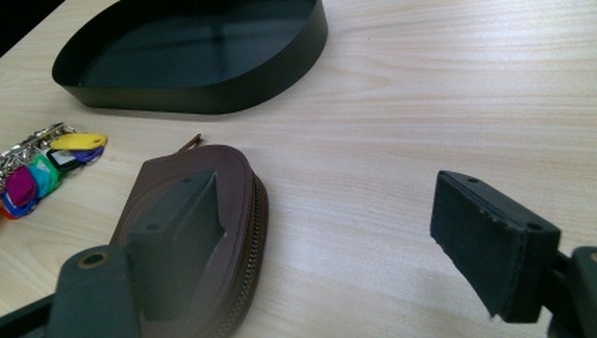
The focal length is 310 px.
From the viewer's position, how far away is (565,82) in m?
0.164

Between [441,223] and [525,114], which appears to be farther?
[525,114]

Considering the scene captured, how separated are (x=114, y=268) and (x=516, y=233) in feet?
0.265

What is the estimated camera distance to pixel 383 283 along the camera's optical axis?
0.453ft

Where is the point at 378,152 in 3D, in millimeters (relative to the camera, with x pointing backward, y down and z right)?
(-176, -9, 46)

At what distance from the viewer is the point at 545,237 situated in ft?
0.204

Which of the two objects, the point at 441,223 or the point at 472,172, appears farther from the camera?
the point at 472,172

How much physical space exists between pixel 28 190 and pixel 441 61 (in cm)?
32.2

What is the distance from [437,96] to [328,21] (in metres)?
0.124

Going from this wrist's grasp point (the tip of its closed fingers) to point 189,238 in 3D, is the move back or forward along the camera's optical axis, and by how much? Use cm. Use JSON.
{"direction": "back", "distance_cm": 3.6}

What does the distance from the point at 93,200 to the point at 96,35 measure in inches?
9.36

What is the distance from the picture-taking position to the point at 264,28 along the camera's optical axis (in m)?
0.278

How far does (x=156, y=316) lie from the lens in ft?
0.231

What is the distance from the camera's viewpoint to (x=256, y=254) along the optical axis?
0.153m

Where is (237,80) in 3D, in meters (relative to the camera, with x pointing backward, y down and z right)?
(-0.209, -0.060, -0.041)

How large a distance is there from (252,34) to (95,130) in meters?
0.169

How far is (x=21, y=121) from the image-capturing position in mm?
334

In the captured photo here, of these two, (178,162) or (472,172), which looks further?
(178,162)

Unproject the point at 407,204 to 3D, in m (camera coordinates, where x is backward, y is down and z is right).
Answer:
(-0.154, 0.018, 0.055)

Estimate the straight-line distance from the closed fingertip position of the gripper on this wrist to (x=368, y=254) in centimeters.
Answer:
5.5

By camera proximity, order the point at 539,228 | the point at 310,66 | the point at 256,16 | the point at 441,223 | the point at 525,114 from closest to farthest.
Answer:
the point at 539,228 → the point at 441,223 → the point at 525,114 → the point at 310,66 → the point at 256,16

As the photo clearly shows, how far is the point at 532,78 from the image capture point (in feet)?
0.562

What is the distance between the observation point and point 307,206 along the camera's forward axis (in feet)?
0.561

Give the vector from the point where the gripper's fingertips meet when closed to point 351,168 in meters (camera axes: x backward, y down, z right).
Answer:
(-0.063, -0.007, 0.022)

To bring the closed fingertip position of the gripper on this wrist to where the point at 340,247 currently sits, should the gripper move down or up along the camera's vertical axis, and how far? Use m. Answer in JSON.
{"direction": "down", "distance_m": 0.033}

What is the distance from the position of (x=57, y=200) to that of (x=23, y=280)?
6.2cm

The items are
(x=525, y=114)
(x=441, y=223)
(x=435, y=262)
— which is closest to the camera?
(x=441, y=223)
